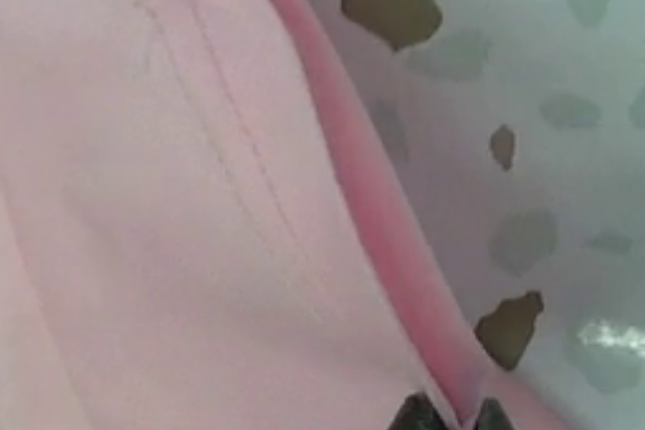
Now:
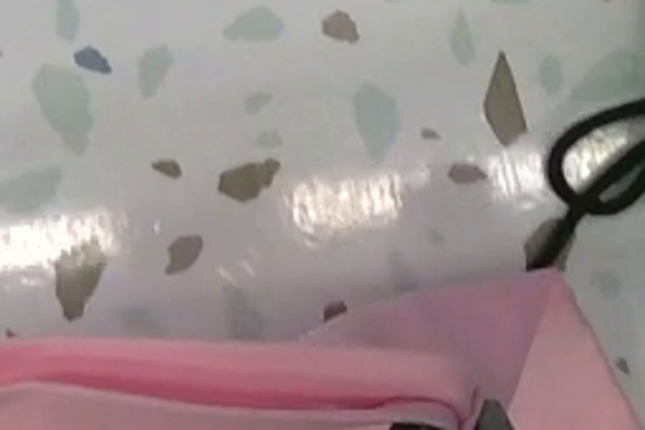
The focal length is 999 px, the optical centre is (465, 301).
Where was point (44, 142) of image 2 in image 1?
out of view
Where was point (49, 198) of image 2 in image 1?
out of view
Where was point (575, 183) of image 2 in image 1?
out of view
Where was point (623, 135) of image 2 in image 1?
out of view
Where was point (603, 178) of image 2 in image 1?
out of view
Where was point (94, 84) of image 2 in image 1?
out of view
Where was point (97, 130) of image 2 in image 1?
out of view
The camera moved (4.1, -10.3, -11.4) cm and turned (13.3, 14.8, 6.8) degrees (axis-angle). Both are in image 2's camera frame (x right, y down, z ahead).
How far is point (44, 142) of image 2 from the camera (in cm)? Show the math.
In image 1: out of view, so can't triangulate
Depth by eye ≈ 29.3 cm
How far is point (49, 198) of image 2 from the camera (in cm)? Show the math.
In image 1: out of view, so can't triangulate
Depth by eye ≈ 29.5 cm
